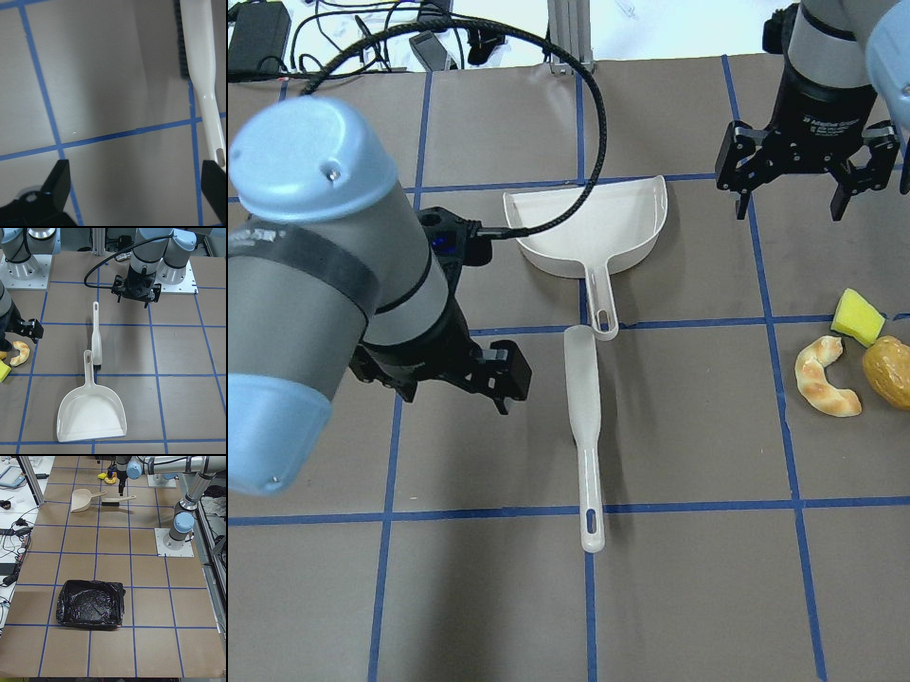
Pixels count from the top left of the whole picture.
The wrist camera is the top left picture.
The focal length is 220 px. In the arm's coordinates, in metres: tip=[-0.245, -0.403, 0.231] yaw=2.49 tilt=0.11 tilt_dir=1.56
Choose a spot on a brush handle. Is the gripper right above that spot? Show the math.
Brush handle: at (205, 94)
Where the gripper would land: (120, 97)
Offset right in the image ≈ 0.117 m
Offset up in the image ≈ 0.015 m
Image right, in the arm's axes = (cos(yaw), sin(yaw)) = (cos(2.49), sin(2.49)) = (-0.795, 0.606)
Image up, in the arm's axes = (-sin(yaw), cos(yaw)) = (-0.606, -0.795)
Move = offset right · image right + offset up · image up = 0.117 · (-0.795, 0.606) + 0.015 · (-0.606, -0.795) = (-0.102, 0.059) m
Target = tip + move = (-0.245, -0.403) + (-0.102, 0.059) = (-0.347, -0.344) m
Length of the move = √((-0.102)² + 0.059²) = 0.118 m
Lined up (within 0.02 m)? 0.118 ≥ 0.02, so no
